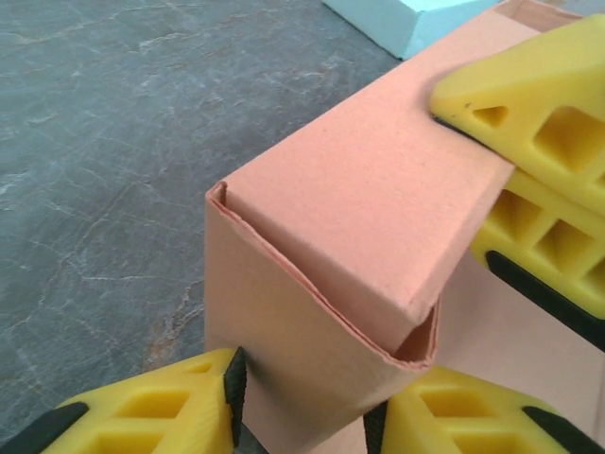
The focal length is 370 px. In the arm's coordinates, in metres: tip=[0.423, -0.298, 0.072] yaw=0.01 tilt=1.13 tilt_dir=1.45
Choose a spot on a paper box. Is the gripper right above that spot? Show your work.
Paper box: at (360, 199)
Where the gripper would land: (302, 365)
Offset right in the picture ≈ -0.003 m
Offset up in the picture ≈ 0.014 m
Picture right, in the arm's axes = (cos(yaw), sin(yaw)) = (cos(0.01), sin(0.01)) = (1.000, 0.010)
Picture up, in the arm's axes = (-sin(yaw), cos(yaw)) = (-0.010, 1.000)
Move = offset right × picture right + offset up × picture up = -0.003 × (1.000, 0.010) + 0.014 × (-0.010, 1.000) = (-0.003, 0.014) m
Goal = tip + move = (0.423, -0.298) + (-0.003, 0.014) = (0.420, -0.284) m
Distance to move = √((-0.003)² + 0.014²) = 0.014 m
Lined up (within 0.02 m)? 0.014 < 0.02, so yes
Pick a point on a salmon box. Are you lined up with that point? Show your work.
Salmon box: at (378, 161)
Where the gripper would land: (302, 365)
Offset right in the picture ≈ 0.002 m
Offset up in the picture ≈ 0.025 m
Picture right, in the arm's axes = (cos(yaw), sin(yaw)) = (cos(0.01), sin(0.01)) = (1.000, 0.010)
Picture up, in the arm's axes = (-sin(yaw), cos(yaw)) = (-0.010, 1.000)
Move = offset right × picture right + offset up × picture up = 0.002 × (1.000, 0.010) + 0.025 × (-0.010, 1.000) = (0.002, 0.025) m
Goal = tip + move = (0.423, -0.298) + (0.002, 0.025) = (0.425, -0.273) m
Distance to move = √(0.002² + 0.025²) = 0.025 m
Lined up (within 0.02 m)? 0.025 ≥ 0.02, so no
